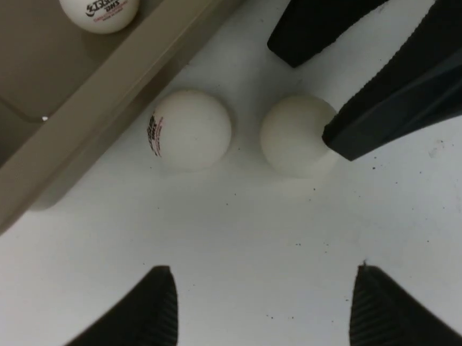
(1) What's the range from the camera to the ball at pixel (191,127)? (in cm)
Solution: Roughly 22.5 centimeters.
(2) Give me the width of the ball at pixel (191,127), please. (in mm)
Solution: Roughly 39 millimeters.
